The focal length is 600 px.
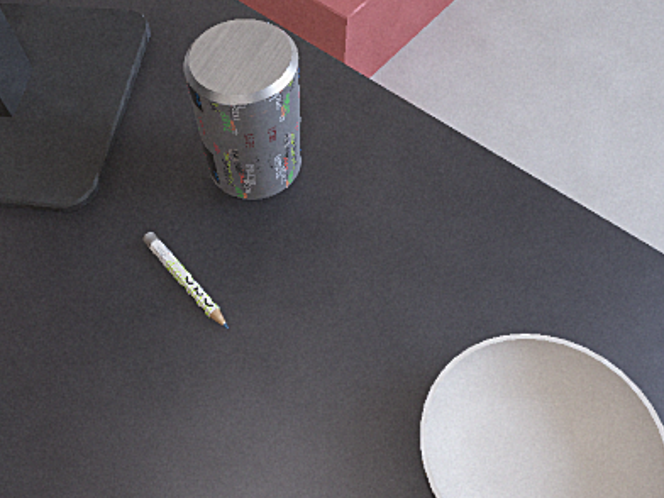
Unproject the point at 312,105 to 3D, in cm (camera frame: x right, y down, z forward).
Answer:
(-1.8, -11.9, 51.2)

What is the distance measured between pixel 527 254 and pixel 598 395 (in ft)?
0.367

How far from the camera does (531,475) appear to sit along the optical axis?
1.199 feet

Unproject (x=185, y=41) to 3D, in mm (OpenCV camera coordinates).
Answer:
(-135, -188, 548)

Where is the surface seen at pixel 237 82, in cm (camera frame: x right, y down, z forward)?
(-5.9, -10.3, 37.5)

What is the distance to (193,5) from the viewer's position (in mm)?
571

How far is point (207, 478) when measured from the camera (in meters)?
0.359

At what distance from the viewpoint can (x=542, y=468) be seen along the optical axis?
0.368 meters

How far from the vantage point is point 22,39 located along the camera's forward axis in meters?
0.533

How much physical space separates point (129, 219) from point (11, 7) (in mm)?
272

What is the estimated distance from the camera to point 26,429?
0.369 metres

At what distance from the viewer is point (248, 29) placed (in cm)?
39.7

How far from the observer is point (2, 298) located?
0.416 metres

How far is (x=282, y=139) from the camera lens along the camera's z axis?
0.415 metres
